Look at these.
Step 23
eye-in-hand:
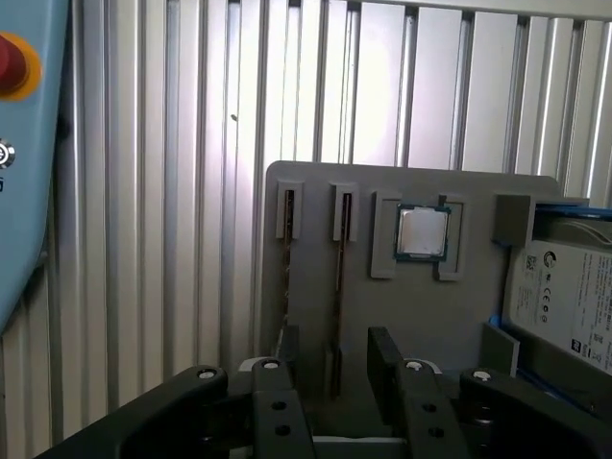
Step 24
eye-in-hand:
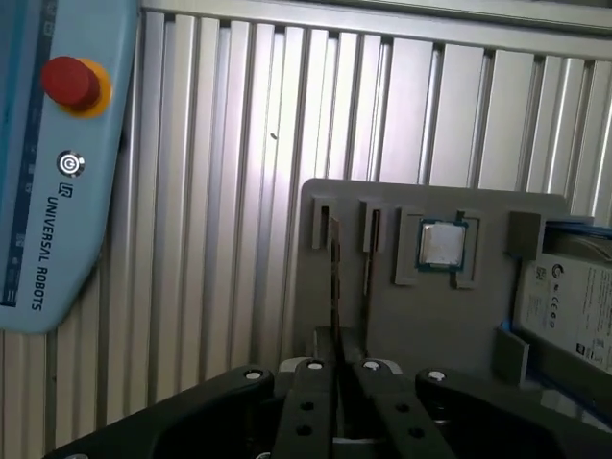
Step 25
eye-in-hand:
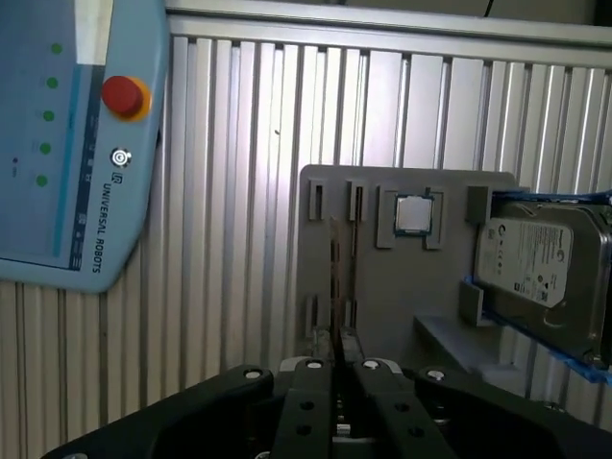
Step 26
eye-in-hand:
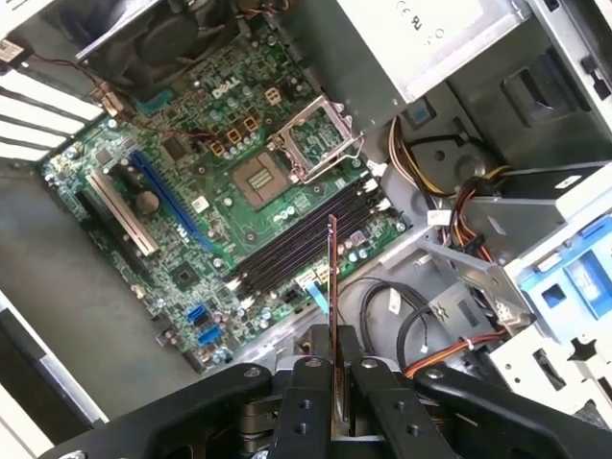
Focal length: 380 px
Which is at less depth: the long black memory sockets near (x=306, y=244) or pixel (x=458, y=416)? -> pixel (x=458, y=416)
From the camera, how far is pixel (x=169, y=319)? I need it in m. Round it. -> 0.35 m
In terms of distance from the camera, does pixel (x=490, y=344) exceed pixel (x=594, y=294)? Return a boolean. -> true
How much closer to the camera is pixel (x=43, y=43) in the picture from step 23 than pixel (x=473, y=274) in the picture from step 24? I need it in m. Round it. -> 0.07 m
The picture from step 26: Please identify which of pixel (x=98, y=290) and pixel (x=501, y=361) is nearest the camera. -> pixel (x=501, y=361)
